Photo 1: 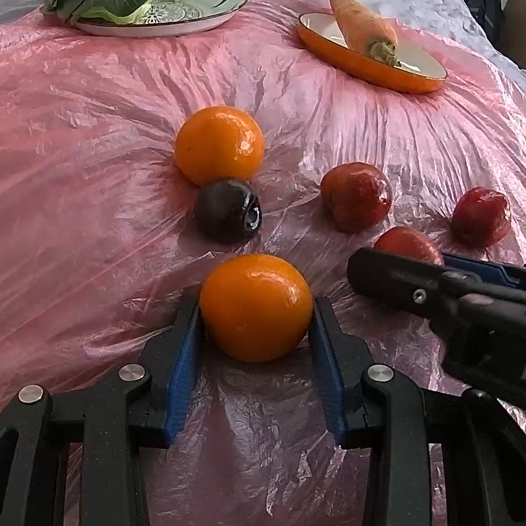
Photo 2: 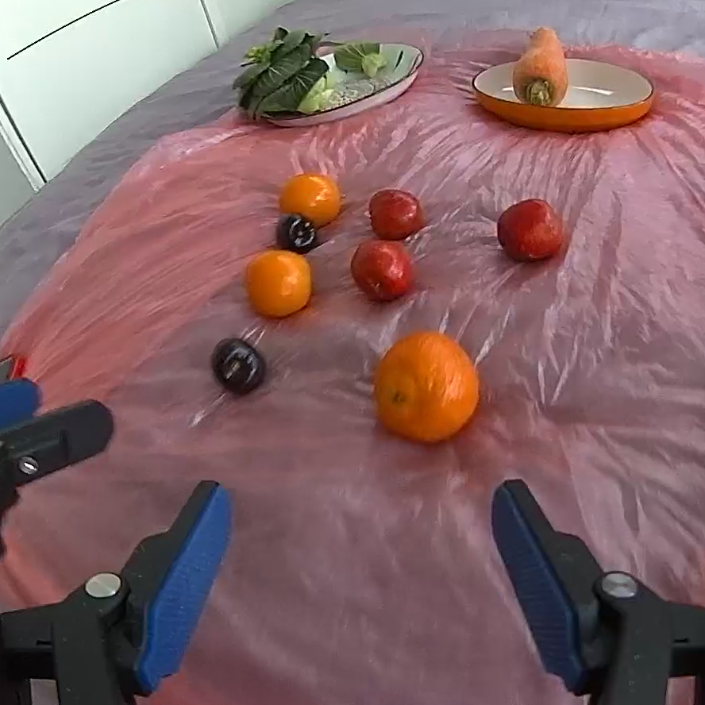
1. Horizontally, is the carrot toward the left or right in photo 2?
right
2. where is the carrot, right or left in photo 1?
right
